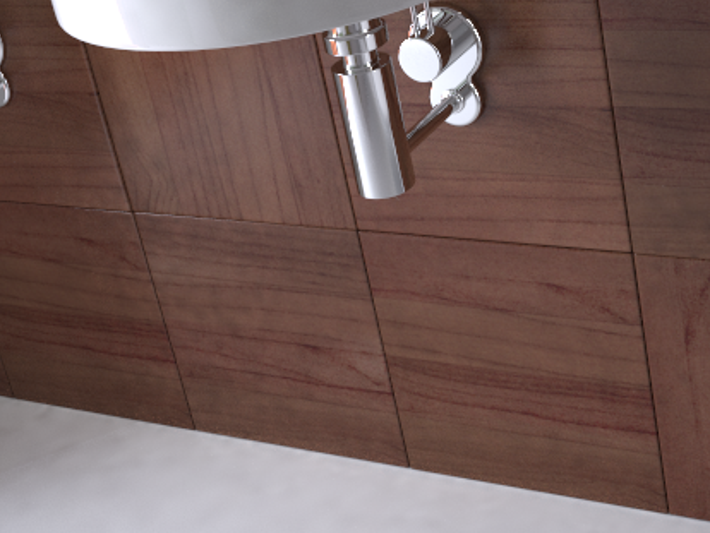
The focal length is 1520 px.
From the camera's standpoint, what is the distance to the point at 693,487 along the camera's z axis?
159 cm

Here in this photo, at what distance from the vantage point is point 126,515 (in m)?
1.83

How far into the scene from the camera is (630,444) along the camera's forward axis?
5.28ft

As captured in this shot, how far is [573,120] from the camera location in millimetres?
1442

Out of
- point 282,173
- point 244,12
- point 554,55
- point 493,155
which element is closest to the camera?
point 244,12

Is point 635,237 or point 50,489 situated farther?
point 50,489

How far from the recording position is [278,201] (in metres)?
1.69

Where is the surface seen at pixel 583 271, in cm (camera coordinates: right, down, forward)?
(23, 0, 153)

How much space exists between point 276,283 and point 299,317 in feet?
0.16

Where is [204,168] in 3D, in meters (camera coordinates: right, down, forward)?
(-0.17, -0.11, 1.72)

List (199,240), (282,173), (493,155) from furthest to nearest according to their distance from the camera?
(199,240) → (282,173) → (493,155)

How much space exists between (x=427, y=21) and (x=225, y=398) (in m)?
0.66

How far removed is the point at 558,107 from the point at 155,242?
0.59 m

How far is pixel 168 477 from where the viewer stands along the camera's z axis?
188 centimetres

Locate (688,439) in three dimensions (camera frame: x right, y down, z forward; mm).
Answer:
(340, 176, 1566)

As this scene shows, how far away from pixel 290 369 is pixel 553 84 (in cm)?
55

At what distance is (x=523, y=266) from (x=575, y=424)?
0.63ft

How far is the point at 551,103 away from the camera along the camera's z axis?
145cm

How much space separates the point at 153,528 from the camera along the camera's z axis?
5.89 ft

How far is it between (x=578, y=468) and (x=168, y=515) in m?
0.49

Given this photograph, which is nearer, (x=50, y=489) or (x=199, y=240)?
(x=199, y=240)

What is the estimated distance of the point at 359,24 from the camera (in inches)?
51.0

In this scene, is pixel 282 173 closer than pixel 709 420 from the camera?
No
